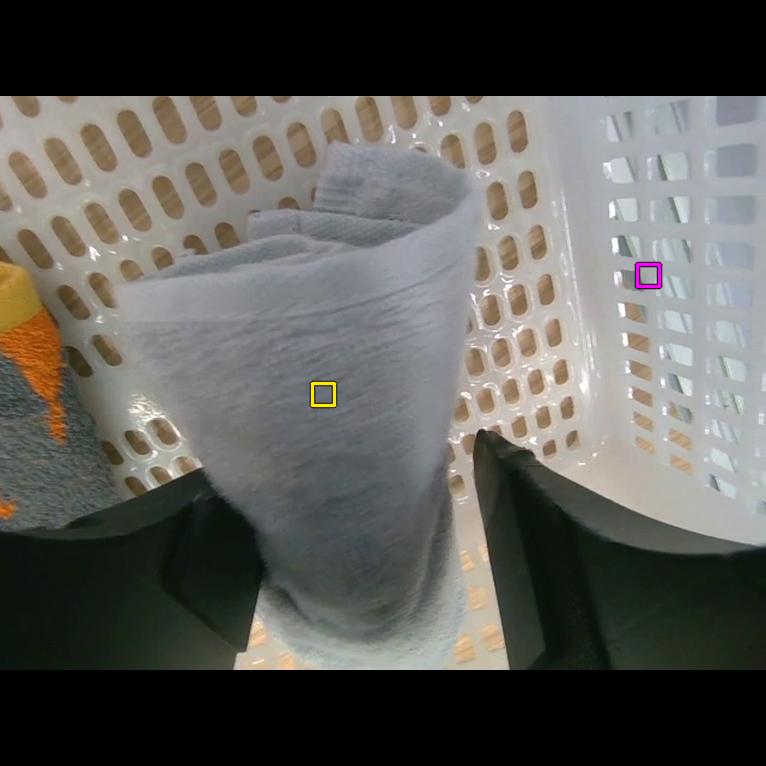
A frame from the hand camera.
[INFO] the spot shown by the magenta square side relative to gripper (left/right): right
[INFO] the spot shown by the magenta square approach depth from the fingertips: 1.2 in
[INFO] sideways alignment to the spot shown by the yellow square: left 0.3 in
